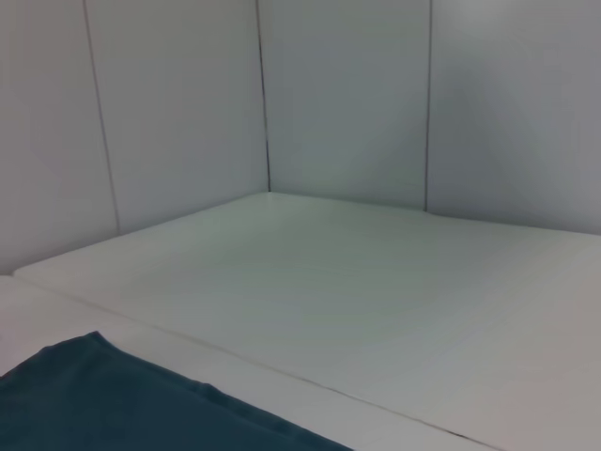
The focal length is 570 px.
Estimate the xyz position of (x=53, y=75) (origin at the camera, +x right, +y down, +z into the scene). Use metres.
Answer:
(-0.386, -0.233, 0.881)

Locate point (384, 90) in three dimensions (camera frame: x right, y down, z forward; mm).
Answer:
(142, -249, 1036)

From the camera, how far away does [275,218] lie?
108.1cm

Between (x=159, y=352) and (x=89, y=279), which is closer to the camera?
(x=159, y=352)

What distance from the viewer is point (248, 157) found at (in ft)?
4.022

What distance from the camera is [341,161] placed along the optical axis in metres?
1.142

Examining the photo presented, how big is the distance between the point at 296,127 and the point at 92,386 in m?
0.769

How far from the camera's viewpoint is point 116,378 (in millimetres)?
540

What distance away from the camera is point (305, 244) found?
0.917 meters

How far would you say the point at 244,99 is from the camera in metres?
1.181

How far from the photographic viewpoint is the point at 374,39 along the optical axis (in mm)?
1018

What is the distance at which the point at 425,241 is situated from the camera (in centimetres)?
89.9

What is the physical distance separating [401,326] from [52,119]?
0.633m

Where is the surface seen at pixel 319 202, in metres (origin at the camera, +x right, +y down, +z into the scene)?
(0.028, -0.052, 1.183)

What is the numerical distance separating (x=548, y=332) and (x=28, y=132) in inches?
30.22

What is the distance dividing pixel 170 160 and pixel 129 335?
0.512m

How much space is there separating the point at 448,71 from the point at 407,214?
261 mm

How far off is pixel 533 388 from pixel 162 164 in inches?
30.73

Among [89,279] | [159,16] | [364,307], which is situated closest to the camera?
[364,307]

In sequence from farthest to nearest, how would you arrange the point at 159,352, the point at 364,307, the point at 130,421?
the point at 364,307 > the point at 159,352 > the point at 130,421

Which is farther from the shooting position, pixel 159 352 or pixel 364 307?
pixel 364 307

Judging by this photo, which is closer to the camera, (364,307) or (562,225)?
(364,307)

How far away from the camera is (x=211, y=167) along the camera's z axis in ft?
3.793
